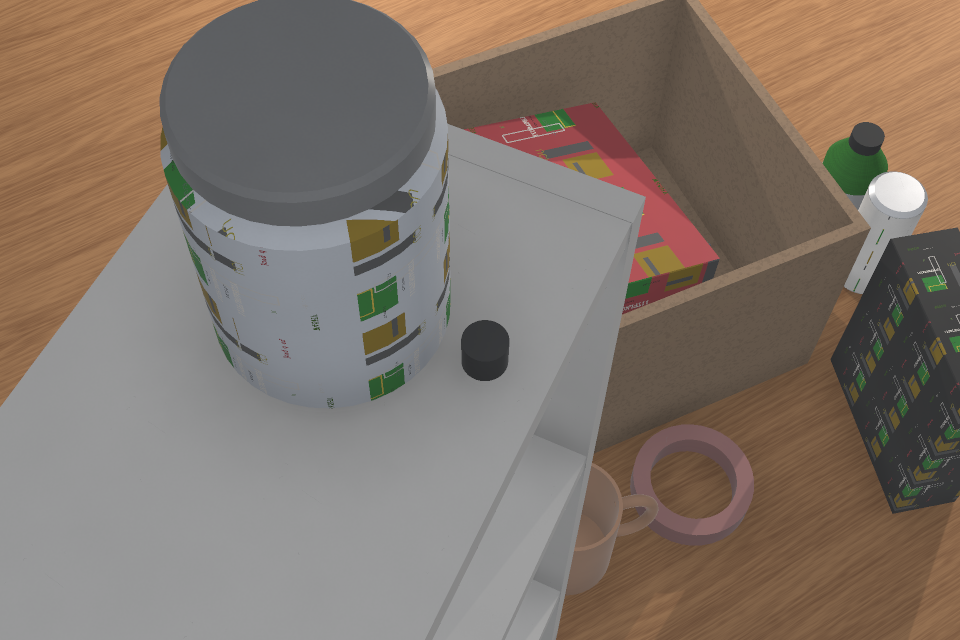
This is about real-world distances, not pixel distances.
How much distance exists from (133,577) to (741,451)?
794 mm

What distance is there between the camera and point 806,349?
1175 mm

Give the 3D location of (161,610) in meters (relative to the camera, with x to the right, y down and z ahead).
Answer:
(-0.103, 0.094, 0.411)

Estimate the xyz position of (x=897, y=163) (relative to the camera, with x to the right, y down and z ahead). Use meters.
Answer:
(0.439, -0.164, 1.333)

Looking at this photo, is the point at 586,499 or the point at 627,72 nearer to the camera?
the point at 586,499

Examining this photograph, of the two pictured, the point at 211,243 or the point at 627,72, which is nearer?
the point at 211,243

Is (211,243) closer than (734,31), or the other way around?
(211,243)

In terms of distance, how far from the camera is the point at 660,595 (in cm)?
108.5

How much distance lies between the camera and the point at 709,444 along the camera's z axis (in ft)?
3.722

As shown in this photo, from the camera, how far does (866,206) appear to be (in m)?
1.157

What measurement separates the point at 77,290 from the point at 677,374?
587 millimetres

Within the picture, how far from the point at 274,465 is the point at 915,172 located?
1.054 m

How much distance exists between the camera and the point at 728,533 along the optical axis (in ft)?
3.637

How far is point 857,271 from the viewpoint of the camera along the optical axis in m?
1.217

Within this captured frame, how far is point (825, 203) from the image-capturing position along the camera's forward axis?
1.050 metres

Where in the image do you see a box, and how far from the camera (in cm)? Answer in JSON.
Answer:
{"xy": [908, 369], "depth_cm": 104.5}

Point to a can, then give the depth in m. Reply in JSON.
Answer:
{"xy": [887, 219], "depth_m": 1.141}

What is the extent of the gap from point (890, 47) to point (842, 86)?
0.281 ft

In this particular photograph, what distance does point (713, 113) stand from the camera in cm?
117.9
